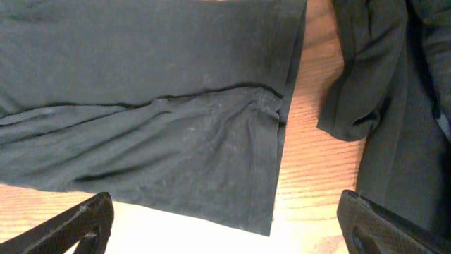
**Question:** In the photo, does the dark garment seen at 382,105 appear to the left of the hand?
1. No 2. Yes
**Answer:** 1

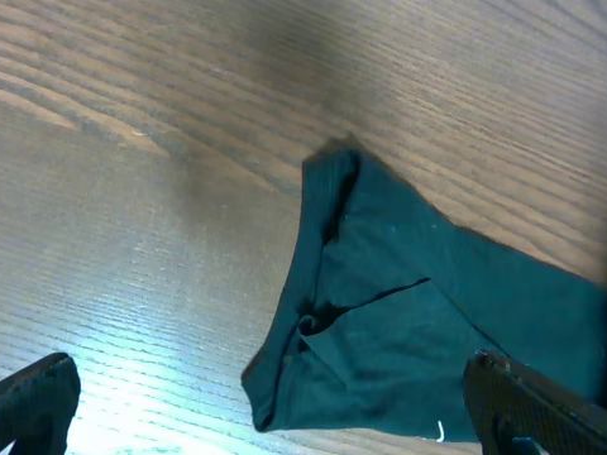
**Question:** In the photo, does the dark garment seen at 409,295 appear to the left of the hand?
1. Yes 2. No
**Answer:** 2

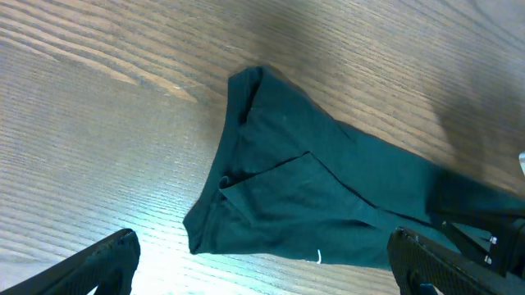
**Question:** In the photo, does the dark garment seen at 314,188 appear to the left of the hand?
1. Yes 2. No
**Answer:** 2

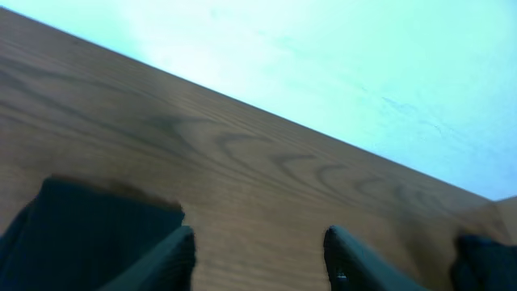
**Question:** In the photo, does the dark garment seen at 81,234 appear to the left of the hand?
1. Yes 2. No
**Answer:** 1

